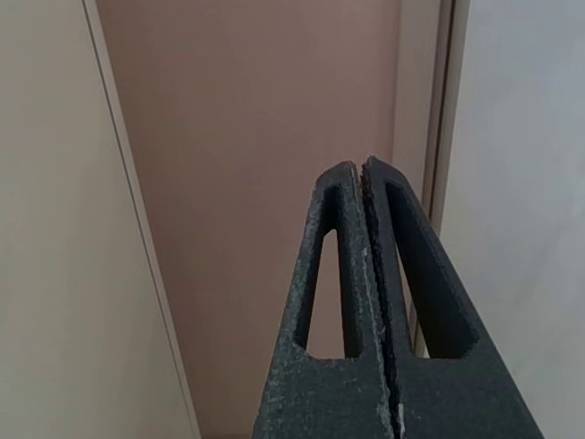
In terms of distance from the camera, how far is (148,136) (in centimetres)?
59.1

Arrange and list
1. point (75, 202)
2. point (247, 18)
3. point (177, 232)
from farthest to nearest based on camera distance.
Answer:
point (177, 232)
point (247, 18)
point (75, 202)

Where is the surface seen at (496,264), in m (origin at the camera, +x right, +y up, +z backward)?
(0.225, -0.050, -0.635)

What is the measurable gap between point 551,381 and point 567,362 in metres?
0.038

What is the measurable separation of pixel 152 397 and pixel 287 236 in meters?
0.223

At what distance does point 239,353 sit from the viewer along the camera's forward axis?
769mm

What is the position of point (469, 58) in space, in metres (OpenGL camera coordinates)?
(0.155, 0.140, -0.500)

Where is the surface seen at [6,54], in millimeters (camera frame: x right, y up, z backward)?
(-145, 84, -297)

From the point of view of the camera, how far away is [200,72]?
549mm

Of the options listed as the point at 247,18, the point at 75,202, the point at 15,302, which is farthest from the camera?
the point at 247,18

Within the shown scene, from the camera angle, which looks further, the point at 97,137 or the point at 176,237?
the point at 176,237

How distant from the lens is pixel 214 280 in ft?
2.287

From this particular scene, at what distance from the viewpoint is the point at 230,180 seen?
0.617 meters

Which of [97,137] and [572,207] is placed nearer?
[97,137]

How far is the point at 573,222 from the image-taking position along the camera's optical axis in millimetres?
600

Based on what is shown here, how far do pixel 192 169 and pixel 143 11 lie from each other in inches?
6.52

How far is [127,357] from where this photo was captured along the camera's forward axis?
47.2 cm

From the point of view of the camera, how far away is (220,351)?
30.28 inches

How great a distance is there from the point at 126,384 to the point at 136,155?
0.791ft

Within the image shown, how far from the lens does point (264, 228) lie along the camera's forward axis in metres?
0.652

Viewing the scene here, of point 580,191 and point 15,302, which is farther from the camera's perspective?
point 580,191

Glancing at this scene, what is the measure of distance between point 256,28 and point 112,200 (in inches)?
8.05

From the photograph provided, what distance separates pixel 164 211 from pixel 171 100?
0.133m
